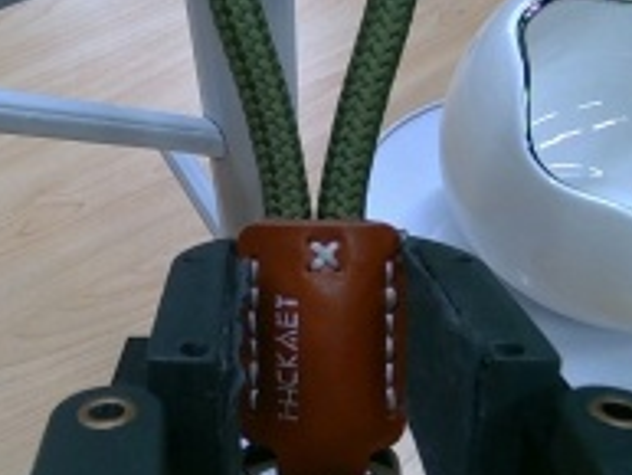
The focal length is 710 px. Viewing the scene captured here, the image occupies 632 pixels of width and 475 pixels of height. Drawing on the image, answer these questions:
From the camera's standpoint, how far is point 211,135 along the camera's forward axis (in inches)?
5.52

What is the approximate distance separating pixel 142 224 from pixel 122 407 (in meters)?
0.251

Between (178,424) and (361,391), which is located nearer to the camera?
(178,424)

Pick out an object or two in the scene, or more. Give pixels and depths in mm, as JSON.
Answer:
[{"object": "side peg", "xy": [86, 122], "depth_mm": 122}]

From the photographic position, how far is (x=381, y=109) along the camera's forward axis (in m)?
0.102

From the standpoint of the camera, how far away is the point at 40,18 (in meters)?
0.427

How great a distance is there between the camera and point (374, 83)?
0.101m

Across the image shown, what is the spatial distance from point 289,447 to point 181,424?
0.080 feet

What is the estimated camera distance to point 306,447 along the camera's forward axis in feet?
0.311

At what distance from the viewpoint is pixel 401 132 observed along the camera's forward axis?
34.3 cm

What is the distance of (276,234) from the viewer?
0.096 metres

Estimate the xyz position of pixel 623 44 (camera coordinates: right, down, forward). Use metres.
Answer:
(0.114, -0.072, 0.280)

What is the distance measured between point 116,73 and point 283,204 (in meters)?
0.316

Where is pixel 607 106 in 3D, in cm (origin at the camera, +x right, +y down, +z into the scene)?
(11.3, -5.1, 29.0)

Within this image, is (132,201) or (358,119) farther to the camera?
(132,201)

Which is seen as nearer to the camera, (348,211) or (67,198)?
(348,211)

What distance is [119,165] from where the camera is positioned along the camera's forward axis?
338mm
